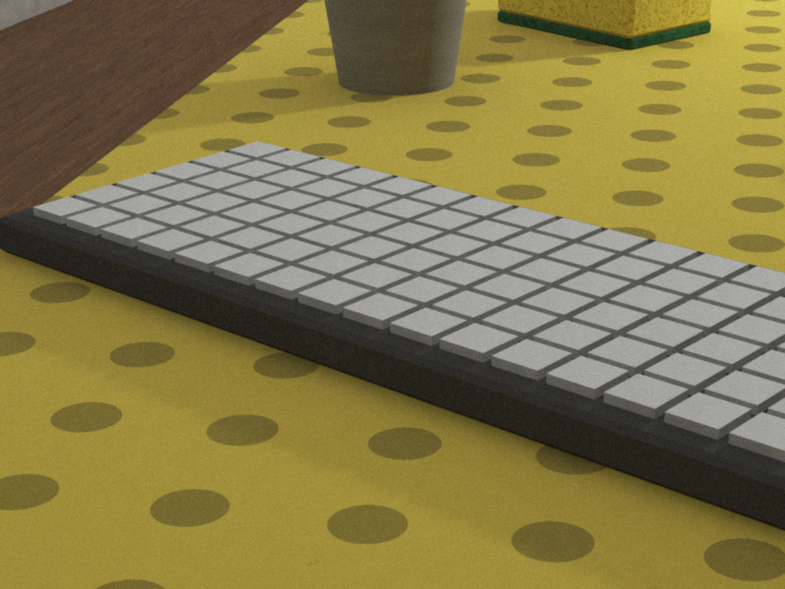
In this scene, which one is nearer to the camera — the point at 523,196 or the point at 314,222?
the point at 314,222

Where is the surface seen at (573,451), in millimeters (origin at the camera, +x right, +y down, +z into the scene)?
(48, 42, 445)

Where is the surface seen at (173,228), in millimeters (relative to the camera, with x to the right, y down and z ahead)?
(-75, -23, 580)

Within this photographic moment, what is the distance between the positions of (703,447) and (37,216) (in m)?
0.279

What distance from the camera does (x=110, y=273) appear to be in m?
0.563

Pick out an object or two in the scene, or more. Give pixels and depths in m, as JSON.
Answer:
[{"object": "keyboard", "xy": [457, 307], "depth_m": 0.503}]

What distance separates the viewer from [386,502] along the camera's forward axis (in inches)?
16.72

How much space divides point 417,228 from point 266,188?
0.073 meters

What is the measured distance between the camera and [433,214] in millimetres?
586

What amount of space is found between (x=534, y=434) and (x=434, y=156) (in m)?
0.278

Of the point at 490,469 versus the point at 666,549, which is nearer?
the point at 666,549

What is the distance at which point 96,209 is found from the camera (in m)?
0.597

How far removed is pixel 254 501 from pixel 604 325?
123 mm

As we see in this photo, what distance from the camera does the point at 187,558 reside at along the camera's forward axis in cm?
40.0

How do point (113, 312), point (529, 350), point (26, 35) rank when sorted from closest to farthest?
point (529, 350) → point (113, 312) → point (26, 35)

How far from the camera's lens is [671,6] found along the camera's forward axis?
90.7 cm

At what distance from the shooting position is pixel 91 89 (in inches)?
159.76

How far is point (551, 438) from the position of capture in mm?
449
